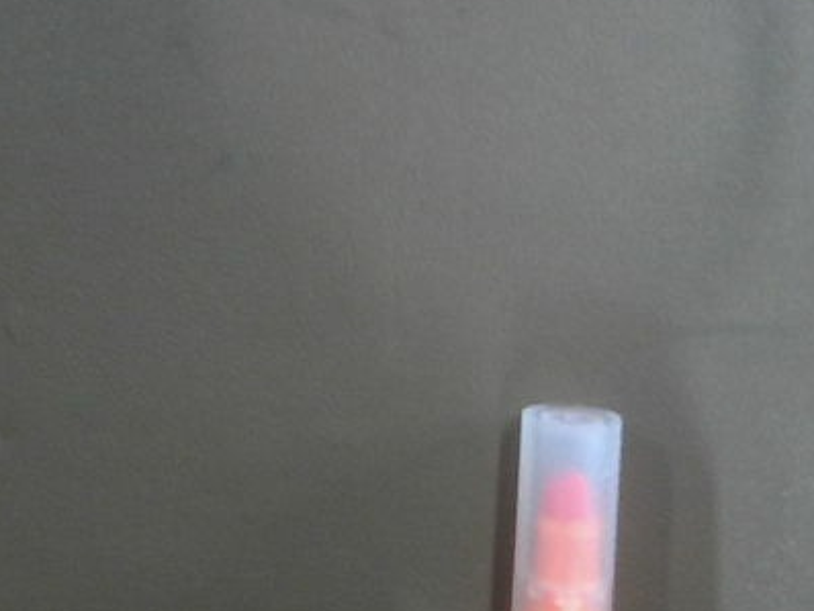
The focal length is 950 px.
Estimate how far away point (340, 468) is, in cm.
15.4
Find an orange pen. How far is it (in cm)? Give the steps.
Pixel: (569, 452)
Endpoints: (515, 529), (613, 534)
Apparent span = √((613 − 515)² + (534 − 529)²) = 98 px
Actual span ≈ 1.6 cm
Distance = focal length × actual span ÷ apparent span = 950 × 1.6 ÷ 98 = 15.5 cm
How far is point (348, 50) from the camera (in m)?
0.157
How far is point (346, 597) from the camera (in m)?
0.153
